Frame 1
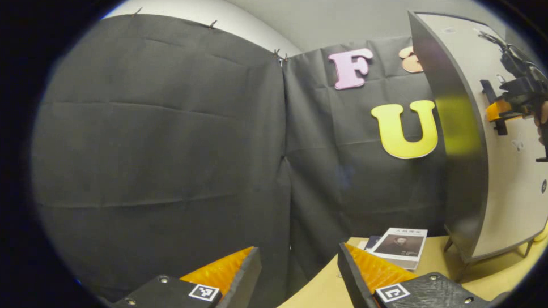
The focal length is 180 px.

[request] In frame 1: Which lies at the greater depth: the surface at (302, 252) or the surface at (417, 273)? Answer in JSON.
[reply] {"answer": "surface at (302, 252)"}
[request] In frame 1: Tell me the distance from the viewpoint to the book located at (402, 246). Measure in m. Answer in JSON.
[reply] {"answer_m": 0.422}
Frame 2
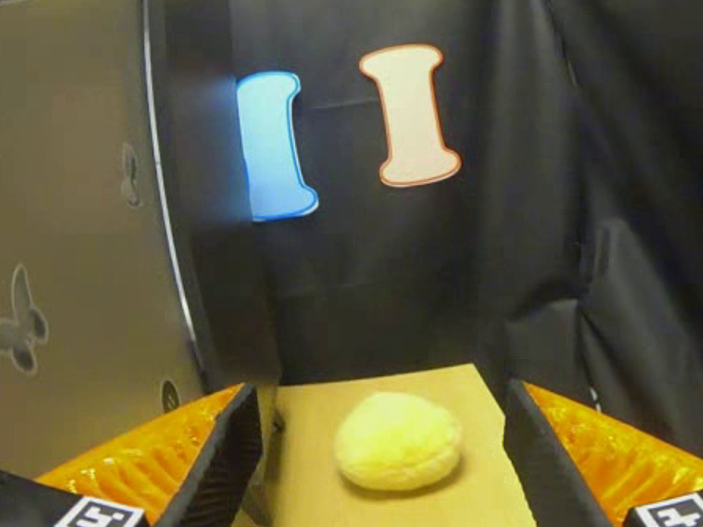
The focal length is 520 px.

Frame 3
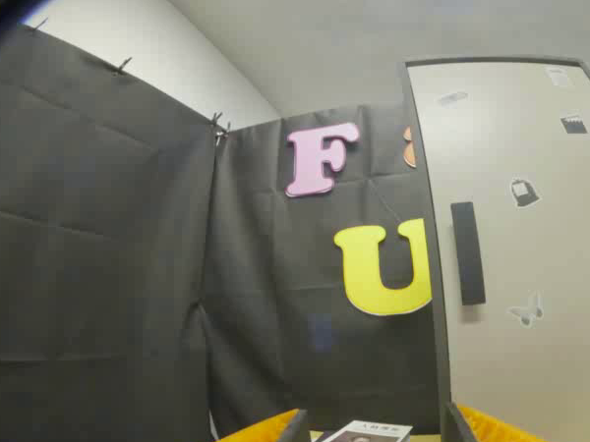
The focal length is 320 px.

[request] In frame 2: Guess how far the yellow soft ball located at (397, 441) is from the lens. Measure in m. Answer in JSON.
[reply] {"answer_m": 0.530}
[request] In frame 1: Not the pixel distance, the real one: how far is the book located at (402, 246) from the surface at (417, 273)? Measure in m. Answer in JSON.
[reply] {"answer_m": 0.140}
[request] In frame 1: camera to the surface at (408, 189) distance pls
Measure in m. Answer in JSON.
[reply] {"answer_m": 0.690}
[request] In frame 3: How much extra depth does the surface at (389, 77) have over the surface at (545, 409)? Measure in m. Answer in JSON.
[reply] {"answer_m": 2.217}
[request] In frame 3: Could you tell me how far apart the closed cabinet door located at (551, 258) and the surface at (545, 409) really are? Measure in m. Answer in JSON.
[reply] {"answer_m": 0.246}
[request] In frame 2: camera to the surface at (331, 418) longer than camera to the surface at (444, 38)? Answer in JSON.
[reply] {"answer": false}
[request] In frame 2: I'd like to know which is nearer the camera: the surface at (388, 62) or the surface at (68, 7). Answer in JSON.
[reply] {"answer": "surface at (68, 7)"}
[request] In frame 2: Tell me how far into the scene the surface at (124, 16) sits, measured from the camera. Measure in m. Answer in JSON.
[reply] {"answer_m": 0.294}
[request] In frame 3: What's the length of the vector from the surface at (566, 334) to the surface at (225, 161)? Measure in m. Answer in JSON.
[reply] {"answer_m": 1.376}
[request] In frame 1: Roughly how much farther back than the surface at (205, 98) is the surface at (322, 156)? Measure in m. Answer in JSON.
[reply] {"answer_m": 0.209}
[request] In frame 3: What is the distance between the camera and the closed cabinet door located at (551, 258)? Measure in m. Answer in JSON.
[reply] {"answer_m": 0.311}
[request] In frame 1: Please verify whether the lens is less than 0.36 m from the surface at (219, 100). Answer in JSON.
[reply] {"answer": false}
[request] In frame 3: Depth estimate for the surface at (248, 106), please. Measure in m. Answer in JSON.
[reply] {"answer_m": 2.575}
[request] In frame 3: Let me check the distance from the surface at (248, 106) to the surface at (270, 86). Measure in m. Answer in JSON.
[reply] {"answer_m": 0.405}
